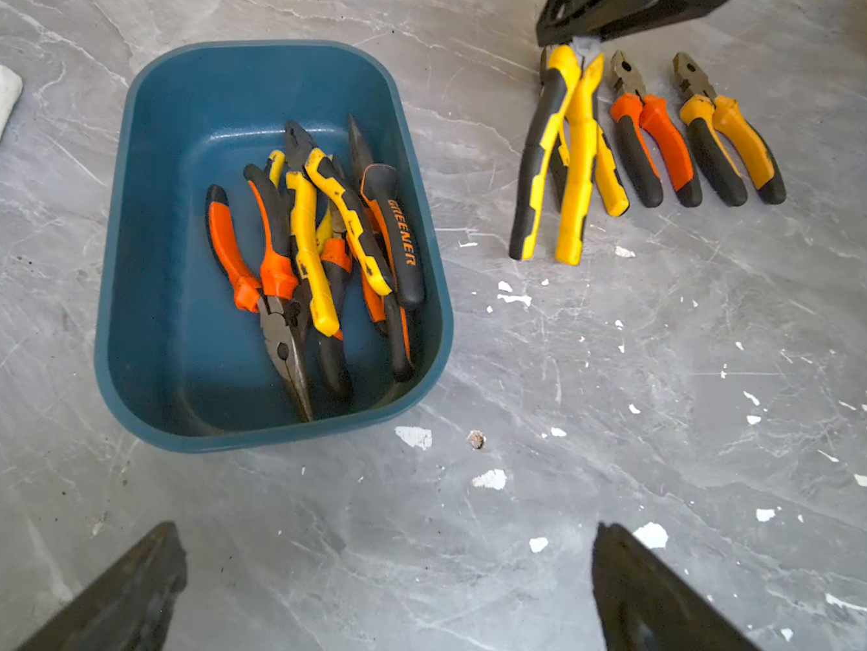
lateral correction for the dark teal storage box seen at (x=195, y=161) ... left: 0.136 m
the dark teal storage box seen at (x=195, y=161) distance along gripper axis ... 0.262 m
Hand cam up/down from the gripper axis for the dark teal storage box seen at (x=195, y=161) ... up
